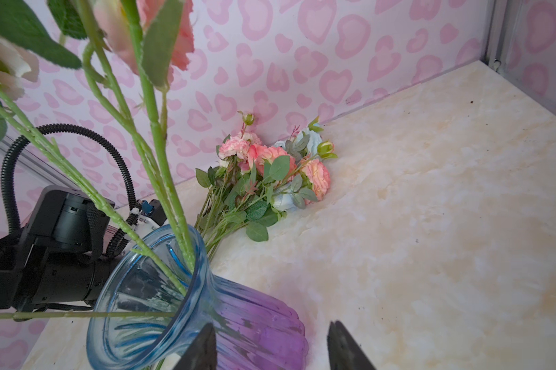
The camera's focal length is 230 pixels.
In gripper-forward terms, how far away is the vase from the tips?
(a) 77 mm (b) 133 mm
=> (a) 77 mm
In gripper-forward terms, how far away is the pink rose seen at (314,169) from the tips?
(a) 310 mm (b) 646 mm (c) 1347 mm (d) 2809 mm
=> (a) 310 mm
In gripper-forward terms, how far away is the long green artificial rose stem seen at (180,230) from the tips?
(a) 80 mm (b) 685 mm (c) 335 mm (d) 164 mm
=> (a) 80 mm
From the jaws, how far left or right is the long green artificial rose stem seen at (180,230)?
(a) left by 64 mm (b) right by 64 mm
=> (a) left by 64 mm
sideways + vertical offset from gripper axis to the vase
(a) left by 6 mm / down by 124 mm (b) left by 6 mm / up by 124 mm
=> (a) left by 6 mm / down by 124 mm
